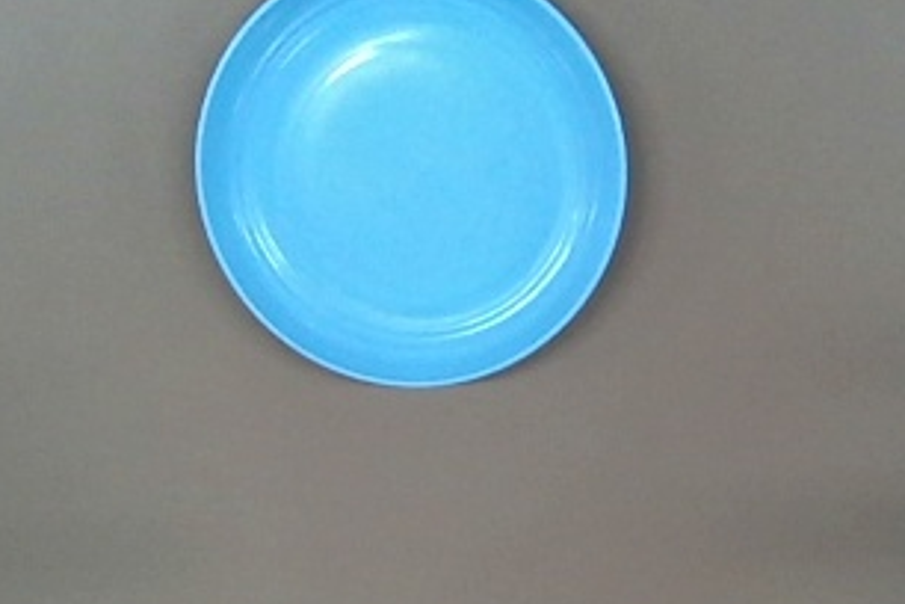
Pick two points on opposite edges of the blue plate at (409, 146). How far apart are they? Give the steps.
Actual size: about 19.7 cm
Edges: (199, 168), (625, 168)
Size in pixels = 625 - 199 = 426 px
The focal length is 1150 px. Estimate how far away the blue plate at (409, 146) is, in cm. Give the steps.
Distance from the camera = focal length * actual size / size in pixels = 1150 * 19.7 / 426 = 53.2 cm
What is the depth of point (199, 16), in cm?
53.1
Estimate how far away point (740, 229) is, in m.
0.55
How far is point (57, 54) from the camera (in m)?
0.54
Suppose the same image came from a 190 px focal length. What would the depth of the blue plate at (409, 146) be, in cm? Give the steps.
Distance from the camera = focal length * actual size / size in pixels = 190 * 19.7 / 426 = 8.8 cm
